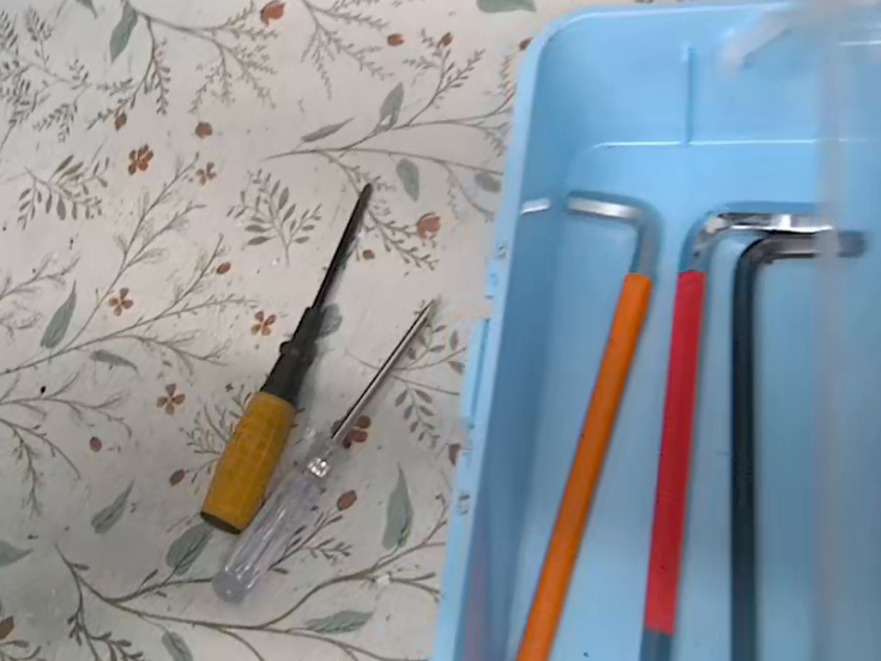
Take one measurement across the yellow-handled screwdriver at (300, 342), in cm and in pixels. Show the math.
Physical span ~ 16.2 cm
Edges: (220, 528), (369, 183)
Apparent span = sqrt((369 - 220)**2 + (528 - 183)**2) = 376 px
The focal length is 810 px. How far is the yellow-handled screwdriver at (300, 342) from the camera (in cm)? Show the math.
Depth = focal length * physical span / apparent span = 810 * 16.2 / 376 = 34.9 cm
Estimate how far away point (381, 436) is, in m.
0.340
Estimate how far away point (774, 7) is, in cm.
27.2
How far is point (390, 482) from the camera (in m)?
0.332
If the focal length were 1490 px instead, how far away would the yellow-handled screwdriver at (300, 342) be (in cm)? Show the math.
Depth = focal length * physical span / apparent span = 1490 * 16.2 / 376 = 64.2 cm
